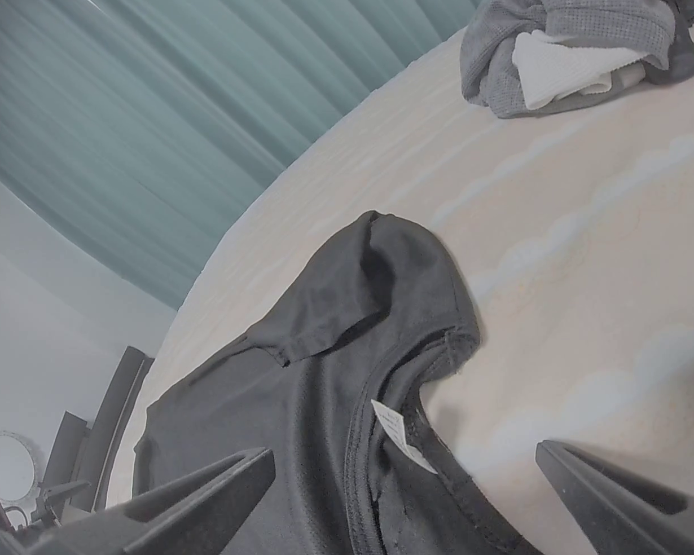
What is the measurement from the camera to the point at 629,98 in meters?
0.12

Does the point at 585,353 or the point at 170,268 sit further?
the point at 170,268

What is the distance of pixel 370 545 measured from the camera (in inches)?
3.49

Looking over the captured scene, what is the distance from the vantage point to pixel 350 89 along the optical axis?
1221 millimetres

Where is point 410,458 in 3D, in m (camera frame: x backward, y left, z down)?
(-0.098, -0.023, 0.070)

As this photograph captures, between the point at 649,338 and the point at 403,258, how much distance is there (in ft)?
0.40

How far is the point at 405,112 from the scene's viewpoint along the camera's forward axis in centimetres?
42.7

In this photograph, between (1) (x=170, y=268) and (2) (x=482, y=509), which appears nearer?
(2) (x=482, y=509)

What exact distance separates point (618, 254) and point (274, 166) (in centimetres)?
161.6

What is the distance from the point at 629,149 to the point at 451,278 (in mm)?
124

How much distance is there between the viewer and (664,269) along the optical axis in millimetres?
68

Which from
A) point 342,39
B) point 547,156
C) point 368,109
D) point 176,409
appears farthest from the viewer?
point 342,39

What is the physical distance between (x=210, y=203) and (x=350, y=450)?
1844 mm

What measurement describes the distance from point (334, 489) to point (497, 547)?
7.9cm

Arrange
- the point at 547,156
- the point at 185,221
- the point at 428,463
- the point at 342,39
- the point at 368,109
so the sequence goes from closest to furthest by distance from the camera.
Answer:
the point at 428,463, the point at 547,156, the point at 368,109, the point at 342,39, the point at 185,221

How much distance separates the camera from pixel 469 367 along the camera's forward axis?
10.9cm

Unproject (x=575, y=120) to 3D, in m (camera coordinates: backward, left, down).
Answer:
(-0.147, -0.147, -0.111)

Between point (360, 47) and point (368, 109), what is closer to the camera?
point (368, 109)

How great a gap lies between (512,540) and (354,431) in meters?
0.08

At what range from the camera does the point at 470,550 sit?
64 millimetres

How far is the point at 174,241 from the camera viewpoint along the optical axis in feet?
6.21

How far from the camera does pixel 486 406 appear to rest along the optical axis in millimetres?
94

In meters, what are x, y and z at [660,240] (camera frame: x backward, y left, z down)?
(-0.073, -0.119, -0.018)
